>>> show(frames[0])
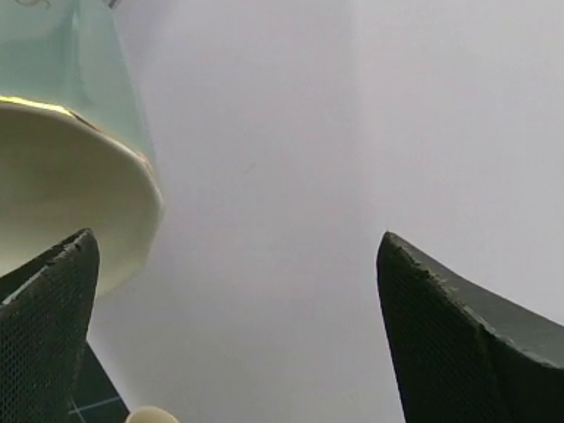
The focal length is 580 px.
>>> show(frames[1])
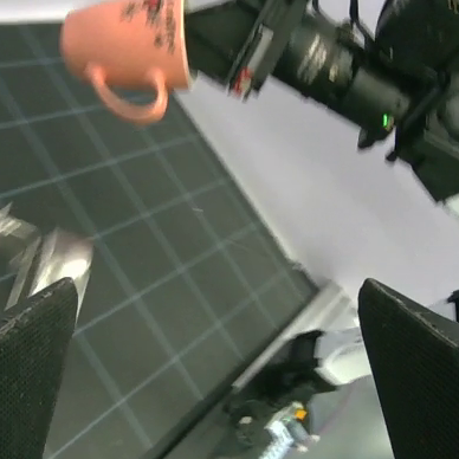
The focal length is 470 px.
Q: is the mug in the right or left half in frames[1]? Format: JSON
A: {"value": "left"}
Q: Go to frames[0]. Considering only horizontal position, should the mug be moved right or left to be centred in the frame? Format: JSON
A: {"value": "right"}
